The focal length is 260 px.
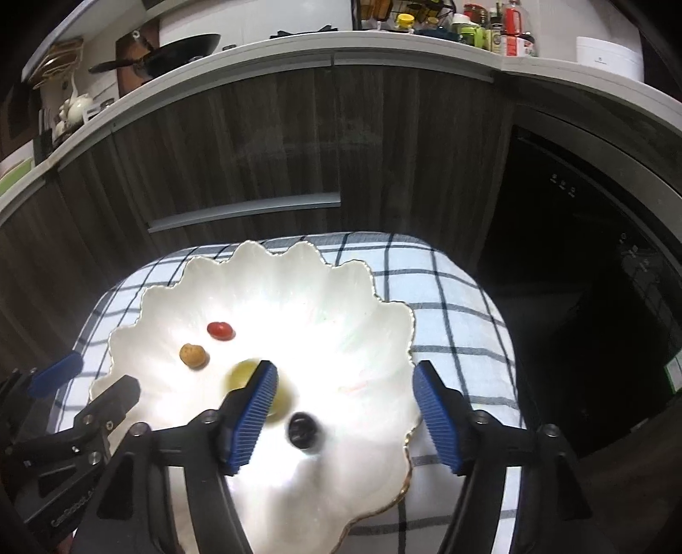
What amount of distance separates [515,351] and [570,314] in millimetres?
221

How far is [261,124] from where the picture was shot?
0.462 m

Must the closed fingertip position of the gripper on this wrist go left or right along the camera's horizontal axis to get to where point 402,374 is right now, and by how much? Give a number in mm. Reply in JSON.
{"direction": "right", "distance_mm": 39}

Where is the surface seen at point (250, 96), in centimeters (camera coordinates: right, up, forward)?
(-19.8, 41.4, 40.9)

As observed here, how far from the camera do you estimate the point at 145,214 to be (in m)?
0.578

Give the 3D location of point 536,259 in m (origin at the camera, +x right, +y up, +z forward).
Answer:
(0.404, 0.071, 0.444)

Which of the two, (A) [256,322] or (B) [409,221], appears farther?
(B) [409,221]

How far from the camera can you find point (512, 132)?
41.7cm

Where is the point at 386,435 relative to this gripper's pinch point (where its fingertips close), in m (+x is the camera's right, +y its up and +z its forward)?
(0.026, -0.055, 0.022)

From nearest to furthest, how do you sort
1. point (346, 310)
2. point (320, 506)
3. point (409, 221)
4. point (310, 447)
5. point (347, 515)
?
point (347, 515)
point (320, 506)
point (310, 447)
point (346, 310)
point (409, 221)

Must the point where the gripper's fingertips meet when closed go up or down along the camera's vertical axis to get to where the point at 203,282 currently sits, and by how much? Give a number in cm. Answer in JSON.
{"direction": "up", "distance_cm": 4.8}

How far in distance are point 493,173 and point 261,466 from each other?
0.723 metres

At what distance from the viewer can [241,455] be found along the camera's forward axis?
0.220 feet

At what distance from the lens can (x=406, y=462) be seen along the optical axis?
118 millimetres

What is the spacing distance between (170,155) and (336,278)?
582 millimetres

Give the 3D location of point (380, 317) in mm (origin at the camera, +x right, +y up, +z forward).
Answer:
(29, -19, 207)

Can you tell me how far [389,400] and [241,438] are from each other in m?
0.123

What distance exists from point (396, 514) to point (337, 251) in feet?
0.997

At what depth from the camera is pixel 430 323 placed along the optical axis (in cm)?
25.8

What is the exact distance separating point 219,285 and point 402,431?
0.739 ft

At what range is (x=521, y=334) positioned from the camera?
522mm

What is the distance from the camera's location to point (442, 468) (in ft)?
0.518

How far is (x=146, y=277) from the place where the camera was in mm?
338

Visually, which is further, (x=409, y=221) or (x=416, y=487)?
(x=409, y=221)

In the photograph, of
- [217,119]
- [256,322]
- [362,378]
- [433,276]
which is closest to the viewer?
[362,378]

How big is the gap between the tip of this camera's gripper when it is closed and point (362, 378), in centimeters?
8.4

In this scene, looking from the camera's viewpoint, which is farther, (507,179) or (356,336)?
(507,179)
